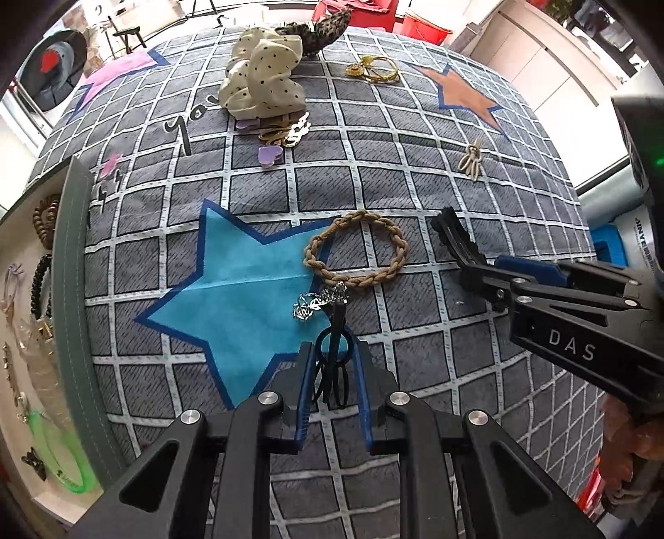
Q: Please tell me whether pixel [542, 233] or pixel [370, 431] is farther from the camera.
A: Pixel [542, 233] sits farther back.
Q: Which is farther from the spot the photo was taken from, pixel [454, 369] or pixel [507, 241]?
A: It would be pixel [507, 241].
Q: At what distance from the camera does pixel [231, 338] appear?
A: 13.1 centimeters or so.
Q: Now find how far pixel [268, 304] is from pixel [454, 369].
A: Somewhere around 12.4 centimeters.
